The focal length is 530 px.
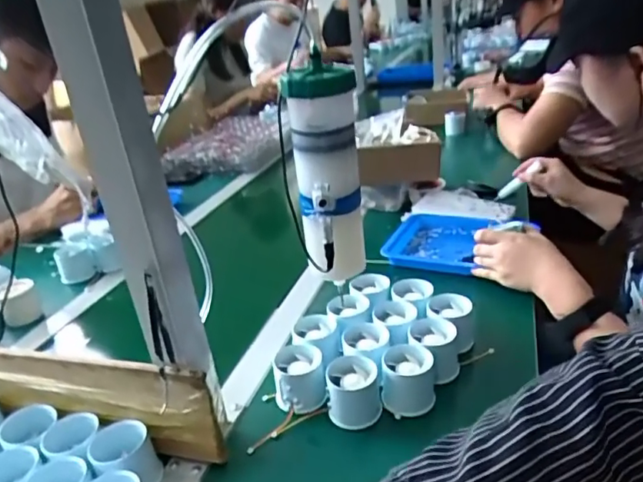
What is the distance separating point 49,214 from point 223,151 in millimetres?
519

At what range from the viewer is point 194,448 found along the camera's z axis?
1.648 ft

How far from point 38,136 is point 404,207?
682 mm

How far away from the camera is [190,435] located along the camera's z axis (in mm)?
498

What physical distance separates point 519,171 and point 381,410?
579 mm

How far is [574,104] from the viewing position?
1357 mm

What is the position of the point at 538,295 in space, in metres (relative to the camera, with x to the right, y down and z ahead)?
(0.276, 0.070, 0.673)

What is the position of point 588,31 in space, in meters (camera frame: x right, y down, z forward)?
(0.307, -0.241, 0.607)

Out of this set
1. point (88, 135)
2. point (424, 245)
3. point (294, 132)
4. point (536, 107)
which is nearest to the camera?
point (88, 135)

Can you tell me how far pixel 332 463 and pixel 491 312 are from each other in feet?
0.906

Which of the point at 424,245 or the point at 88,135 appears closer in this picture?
the point at 88,135

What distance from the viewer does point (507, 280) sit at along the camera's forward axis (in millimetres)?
698

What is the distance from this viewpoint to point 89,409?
20.85 inches

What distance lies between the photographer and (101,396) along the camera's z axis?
1.693 feet

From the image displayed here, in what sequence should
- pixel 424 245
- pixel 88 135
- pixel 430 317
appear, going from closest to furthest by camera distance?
pixel 88 135, pixel 430 317, pixel 424 245

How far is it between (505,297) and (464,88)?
70.60 inches

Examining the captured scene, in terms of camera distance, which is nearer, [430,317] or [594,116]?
[430,317]

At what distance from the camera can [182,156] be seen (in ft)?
4.955

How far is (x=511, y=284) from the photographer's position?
0.694m

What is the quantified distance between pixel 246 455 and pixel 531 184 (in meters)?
0.702

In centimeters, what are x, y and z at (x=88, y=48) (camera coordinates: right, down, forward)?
(-16.1, -13.3, 36.9)

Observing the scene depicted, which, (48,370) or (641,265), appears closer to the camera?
(48,370)

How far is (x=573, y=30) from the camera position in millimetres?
601
